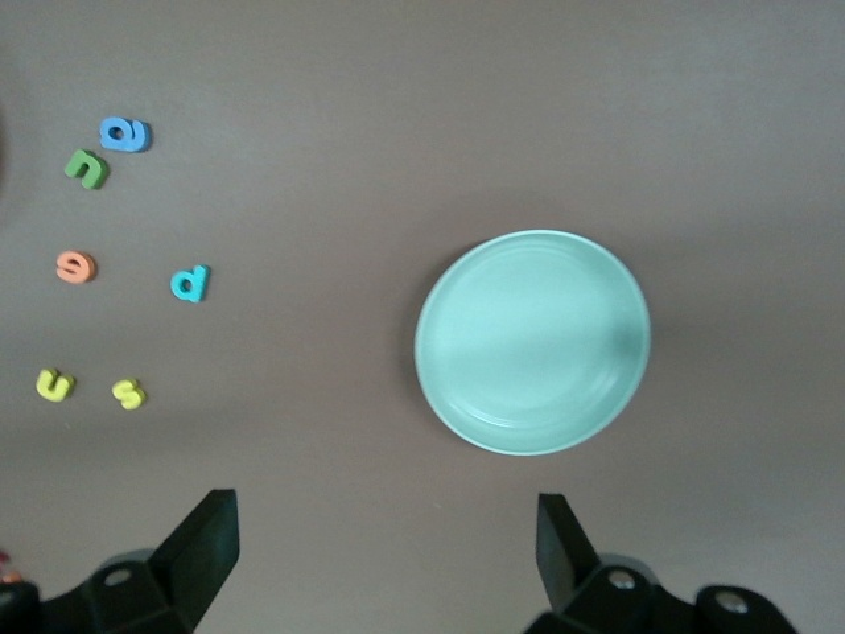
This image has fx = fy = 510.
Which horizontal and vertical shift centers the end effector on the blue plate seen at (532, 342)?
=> I'd say 0.107 m to the right and 0.006 m up.
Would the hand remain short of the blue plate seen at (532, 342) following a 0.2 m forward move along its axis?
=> yep
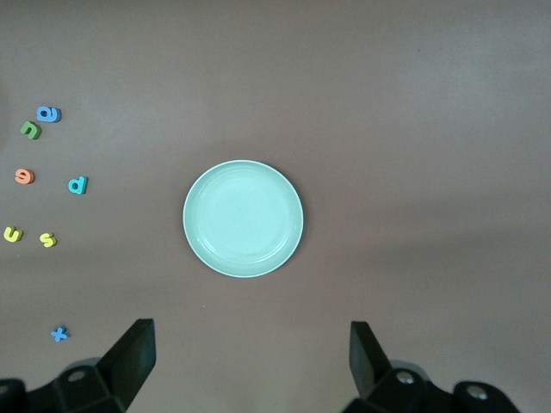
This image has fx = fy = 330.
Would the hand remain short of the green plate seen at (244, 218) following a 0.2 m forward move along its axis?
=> yep
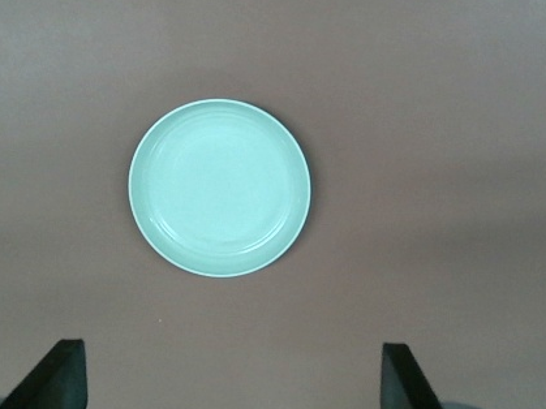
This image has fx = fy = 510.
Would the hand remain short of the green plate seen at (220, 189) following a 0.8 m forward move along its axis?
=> nope
